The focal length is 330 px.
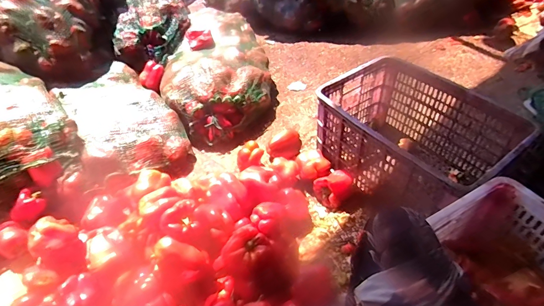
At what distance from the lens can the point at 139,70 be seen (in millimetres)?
1479

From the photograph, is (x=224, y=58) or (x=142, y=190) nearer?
(x=142, y=190)

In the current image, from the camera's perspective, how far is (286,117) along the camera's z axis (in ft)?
4.751

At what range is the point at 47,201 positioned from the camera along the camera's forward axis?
102.9 cm

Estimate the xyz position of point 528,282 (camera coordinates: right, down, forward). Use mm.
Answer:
(520, 262, 678)

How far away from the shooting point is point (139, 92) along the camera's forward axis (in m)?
1.324

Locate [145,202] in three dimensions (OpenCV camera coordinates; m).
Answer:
(-0.329, 0.128, 0.872)

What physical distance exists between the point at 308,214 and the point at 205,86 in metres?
0.623

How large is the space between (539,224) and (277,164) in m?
0.685

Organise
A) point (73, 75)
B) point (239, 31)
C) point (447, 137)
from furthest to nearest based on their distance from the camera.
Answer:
point (239, 31) > point (73, 75) > point (447, 137)

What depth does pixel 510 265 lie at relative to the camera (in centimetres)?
71.8

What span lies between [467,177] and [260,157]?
680 millimetres

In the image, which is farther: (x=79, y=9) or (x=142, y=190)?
(x=79, y=9)

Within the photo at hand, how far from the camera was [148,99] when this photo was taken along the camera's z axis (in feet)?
4.266

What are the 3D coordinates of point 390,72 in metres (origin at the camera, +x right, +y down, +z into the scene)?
(0.431, -0.294, 1.219)

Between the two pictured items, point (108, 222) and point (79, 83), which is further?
point (79, 83)

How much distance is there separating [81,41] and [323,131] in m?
1.011

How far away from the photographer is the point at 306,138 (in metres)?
1.328

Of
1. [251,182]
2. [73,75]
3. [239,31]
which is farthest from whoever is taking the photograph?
[239,31]

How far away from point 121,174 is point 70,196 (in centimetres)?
16.2

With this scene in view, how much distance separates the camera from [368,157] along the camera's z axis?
967 millimetres

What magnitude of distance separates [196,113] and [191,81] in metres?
0.131

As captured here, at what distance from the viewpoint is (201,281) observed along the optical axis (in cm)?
80.3
